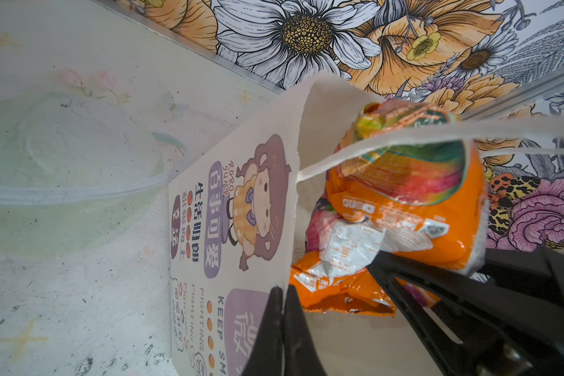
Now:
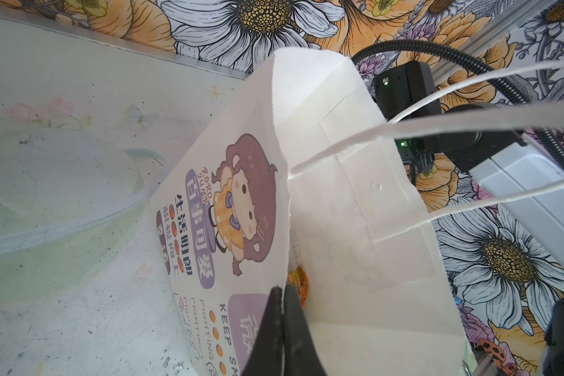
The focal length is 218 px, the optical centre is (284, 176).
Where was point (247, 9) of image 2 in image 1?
[291, 28]
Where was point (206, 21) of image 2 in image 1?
[251, 31]
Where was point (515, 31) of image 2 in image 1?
[540, 102]
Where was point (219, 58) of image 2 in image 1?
[254, 67]
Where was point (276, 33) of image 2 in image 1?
[313, 55]
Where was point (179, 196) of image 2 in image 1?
[200, 184]
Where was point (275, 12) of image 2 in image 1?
[316, 36]
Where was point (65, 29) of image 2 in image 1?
[122, 11]
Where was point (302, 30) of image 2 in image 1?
[337, 58]
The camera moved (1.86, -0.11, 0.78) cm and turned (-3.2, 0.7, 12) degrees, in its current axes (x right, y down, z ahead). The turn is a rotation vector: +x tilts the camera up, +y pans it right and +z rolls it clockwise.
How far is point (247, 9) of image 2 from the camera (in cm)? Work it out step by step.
Match in image 1: (291, 28)
Lens distortion: small, but non-square pixels can throw off triangulation
Depth: about 40.5 cm
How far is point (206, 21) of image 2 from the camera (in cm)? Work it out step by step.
Match in image 1: (251, 31)
Lens distortion: small, but non-square pixels can throw off triangulation
Depth: about 40.9 cm
